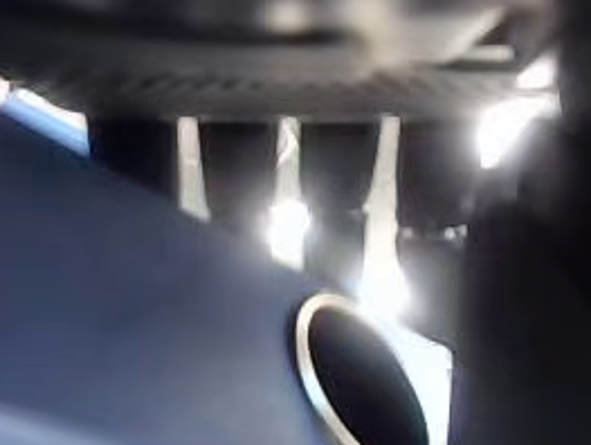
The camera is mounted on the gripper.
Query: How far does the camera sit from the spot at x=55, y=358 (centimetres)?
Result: 6.5 cm
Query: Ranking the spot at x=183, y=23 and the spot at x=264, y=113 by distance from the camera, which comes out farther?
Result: the spot at x=264, y=113
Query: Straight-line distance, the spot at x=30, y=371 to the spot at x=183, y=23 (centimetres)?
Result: 3.4 cm
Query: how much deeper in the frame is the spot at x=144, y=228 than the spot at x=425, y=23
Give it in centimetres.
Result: 2.8 cm
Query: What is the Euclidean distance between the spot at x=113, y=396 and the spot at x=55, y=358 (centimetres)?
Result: 0.7 cm
